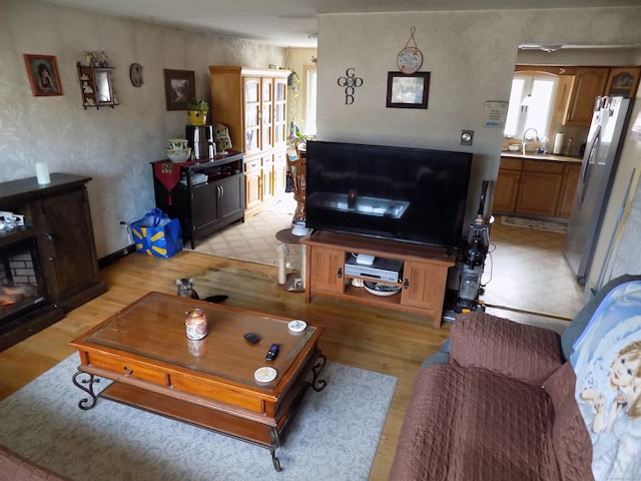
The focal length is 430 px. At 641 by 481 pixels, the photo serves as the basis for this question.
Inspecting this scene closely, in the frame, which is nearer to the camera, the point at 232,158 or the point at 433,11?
the point at 433,11

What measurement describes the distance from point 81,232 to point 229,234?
1849 mm

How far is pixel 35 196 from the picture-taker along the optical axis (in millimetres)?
2857

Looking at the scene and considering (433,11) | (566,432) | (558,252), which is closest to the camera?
(566,432)

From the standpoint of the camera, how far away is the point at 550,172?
546cm

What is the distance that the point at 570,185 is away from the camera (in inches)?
214

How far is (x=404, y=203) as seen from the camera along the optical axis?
3145 millimetres

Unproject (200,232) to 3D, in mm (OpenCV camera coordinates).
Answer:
(-1249, -78, 4539)

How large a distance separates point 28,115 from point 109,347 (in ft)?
6.80

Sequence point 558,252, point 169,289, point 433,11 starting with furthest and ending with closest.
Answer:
point 558,252 > point 169,289 > point 433,11

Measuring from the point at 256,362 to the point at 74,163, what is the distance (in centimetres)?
263

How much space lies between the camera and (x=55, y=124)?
11.0ft

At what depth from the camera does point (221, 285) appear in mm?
3725

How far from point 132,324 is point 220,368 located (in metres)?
0.66

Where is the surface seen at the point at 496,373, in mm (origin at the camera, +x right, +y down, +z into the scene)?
(775, 585, 1919)

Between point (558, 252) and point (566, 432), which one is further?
point (558, 252)

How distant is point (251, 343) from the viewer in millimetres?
2154

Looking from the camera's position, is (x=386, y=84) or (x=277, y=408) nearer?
(x=277, y=408)

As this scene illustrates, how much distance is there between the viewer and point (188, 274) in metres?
3.91

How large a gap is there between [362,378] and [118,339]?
1347 millimetres

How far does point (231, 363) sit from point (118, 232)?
2.70m

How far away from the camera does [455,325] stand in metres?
2.06

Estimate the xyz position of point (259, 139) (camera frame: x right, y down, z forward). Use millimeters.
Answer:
(-771, -1280, 5531)
